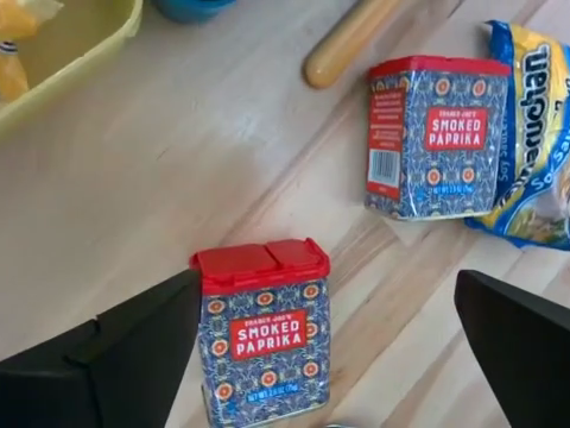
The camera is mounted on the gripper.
<question>Camera distance of the smoked paprika tin at (437, 94)?</question>
<answer>roughly 18.8 centimetres</answer>
<question>Lateral shift needed to align the end effector with the smoked paprika tin at (437, 94)?</question>
<answer>5.9 centimetres right</answer>
<question>Tell me the gap between the fingertips and the yellow tray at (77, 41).</question>
<answer>roughly 15.7 centimetres</answer>
<question>how far from the yellow ramen pack at (563, 82) are the gripper tips right now</question>
<answer>roughly 20.6 centimetres</answer>
